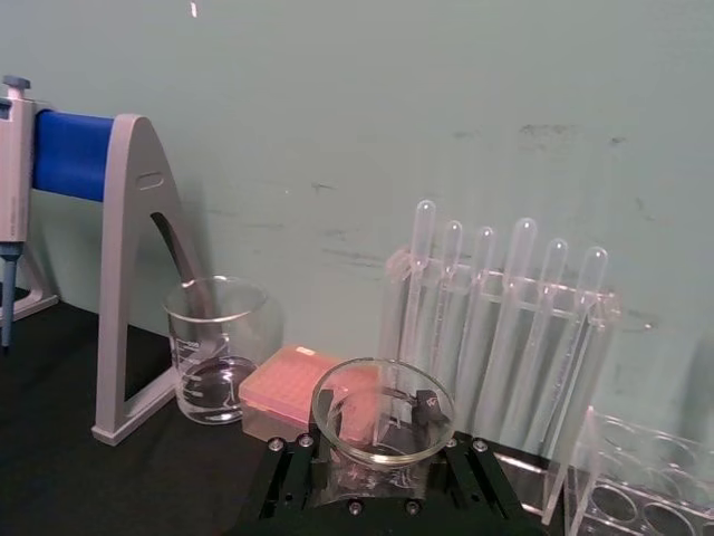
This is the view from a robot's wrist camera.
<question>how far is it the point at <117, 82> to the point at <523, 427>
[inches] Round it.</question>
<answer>21 inches</answer>
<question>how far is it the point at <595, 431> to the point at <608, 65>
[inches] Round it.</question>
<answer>10 inches</answer>
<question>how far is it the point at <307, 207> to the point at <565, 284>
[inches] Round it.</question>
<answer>9 inches</answer>
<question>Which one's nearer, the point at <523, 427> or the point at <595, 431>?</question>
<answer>the point at <595, 431></answer>
